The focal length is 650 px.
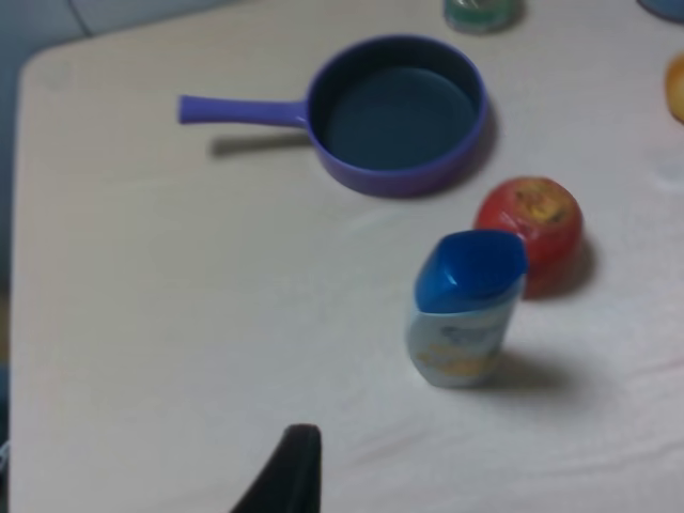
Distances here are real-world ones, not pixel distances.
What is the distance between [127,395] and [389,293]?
0.195m

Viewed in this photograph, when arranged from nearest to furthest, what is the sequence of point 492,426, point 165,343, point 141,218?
point 492,426 < point 165,343 < point 141,218

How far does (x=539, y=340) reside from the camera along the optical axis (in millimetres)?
436

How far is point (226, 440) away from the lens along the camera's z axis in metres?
0.427

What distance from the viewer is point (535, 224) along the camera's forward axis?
0.400 meters

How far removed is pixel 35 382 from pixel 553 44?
48.3 cm

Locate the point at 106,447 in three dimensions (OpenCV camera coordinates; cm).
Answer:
(-16.0, 12.3, 43.4)

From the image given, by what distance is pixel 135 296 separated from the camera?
19.02 inches

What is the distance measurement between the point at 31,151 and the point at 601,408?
19.23 inches

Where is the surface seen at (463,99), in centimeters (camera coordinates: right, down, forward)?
(9.3, -13.0, 52.2)

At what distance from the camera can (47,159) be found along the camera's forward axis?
549 millimetres

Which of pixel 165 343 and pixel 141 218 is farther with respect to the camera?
pixel 141 218

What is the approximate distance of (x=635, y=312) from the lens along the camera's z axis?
1.444 feet

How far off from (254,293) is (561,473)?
0.777 feet

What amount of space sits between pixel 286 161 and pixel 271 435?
217mm

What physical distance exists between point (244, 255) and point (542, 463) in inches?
9.89

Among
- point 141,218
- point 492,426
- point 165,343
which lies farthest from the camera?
point 141,218

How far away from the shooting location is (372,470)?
409 millimetres

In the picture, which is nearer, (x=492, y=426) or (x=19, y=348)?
(x=492, y=426)

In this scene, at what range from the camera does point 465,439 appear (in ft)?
1.351

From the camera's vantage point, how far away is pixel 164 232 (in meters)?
0.506

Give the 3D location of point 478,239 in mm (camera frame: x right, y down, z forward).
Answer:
(58, -10, 291)

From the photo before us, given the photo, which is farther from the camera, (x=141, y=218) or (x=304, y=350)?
(x=141, y=218)
